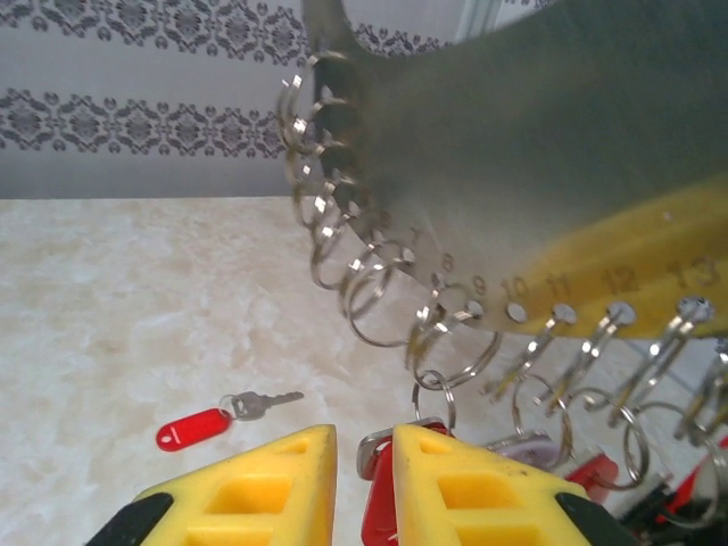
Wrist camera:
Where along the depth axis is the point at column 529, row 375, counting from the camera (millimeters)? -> 419 mm
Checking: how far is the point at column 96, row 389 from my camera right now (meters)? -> 0.315 m
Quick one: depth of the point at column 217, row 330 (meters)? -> 0.391 m
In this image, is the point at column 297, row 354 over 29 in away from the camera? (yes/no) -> no
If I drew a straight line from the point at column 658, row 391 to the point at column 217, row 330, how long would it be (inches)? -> 17.1 in
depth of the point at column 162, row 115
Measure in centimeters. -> 57.9 cm
